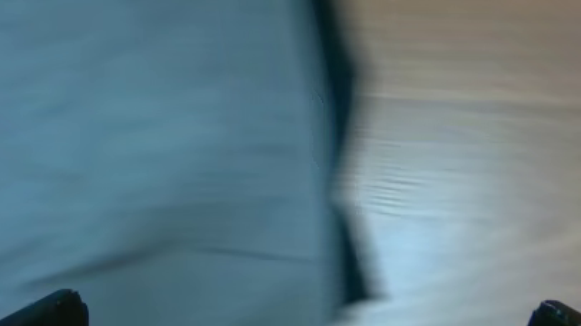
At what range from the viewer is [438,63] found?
1.156ft

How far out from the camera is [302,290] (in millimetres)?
285

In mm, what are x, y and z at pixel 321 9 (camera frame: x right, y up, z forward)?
(23, 115, 344)

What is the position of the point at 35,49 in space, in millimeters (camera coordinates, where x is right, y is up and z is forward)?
(-167, 75, 309)

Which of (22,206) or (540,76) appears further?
(540,76)

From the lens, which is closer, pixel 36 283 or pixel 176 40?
pixel 36 283

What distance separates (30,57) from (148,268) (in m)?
0.16

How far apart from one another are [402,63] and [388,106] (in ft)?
0.12

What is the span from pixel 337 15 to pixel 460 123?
0.411ft

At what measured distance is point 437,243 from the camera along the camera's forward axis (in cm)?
32.3

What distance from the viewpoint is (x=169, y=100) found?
30.7 cm

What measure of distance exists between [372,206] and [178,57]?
168 mm

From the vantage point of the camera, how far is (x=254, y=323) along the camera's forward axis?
0.28m

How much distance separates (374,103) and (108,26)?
7.62 inches

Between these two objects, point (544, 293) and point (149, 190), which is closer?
point (149, 190)

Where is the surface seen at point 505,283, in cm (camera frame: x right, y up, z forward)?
(15.0, -8.4, 31.7)

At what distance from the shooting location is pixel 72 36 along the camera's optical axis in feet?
1.03

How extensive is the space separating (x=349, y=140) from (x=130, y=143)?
0.492ft

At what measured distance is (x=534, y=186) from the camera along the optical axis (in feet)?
1.09

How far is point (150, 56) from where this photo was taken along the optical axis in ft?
1.02

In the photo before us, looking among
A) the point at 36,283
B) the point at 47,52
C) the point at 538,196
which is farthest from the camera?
the point at 538,196

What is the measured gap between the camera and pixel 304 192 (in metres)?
0.30

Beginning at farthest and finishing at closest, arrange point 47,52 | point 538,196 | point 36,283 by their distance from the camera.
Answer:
point 538,196
point 47,52
point 36,283
